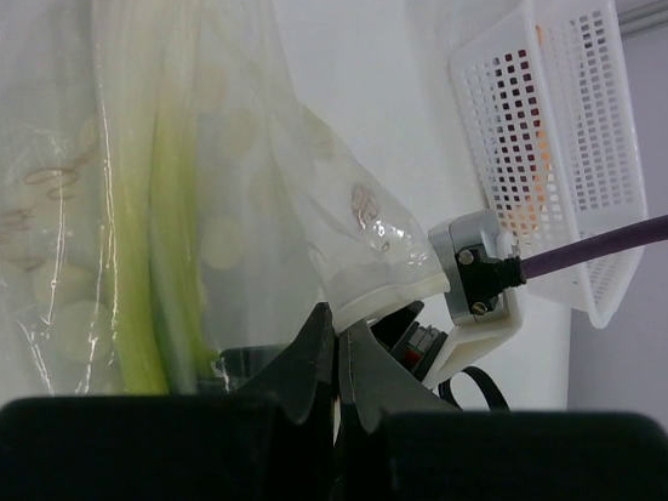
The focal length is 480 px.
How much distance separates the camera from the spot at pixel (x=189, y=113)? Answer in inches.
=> The camera is 11.4 in from the spot at pixel (x=189, y=113).
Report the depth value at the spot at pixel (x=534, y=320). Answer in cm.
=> Maybe 61.4 cm.
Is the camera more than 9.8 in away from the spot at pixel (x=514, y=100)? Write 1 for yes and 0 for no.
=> 1
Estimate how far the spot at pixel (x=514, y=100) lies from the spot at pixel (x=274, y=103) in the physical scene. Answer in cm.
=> About 23.5 cm apart.
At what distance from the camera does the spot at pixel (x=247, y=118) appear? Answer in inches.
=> It's about 12.4 in away.
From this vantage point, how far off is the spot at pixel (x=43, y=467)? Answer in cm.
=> About 3.1 cm from the camera.
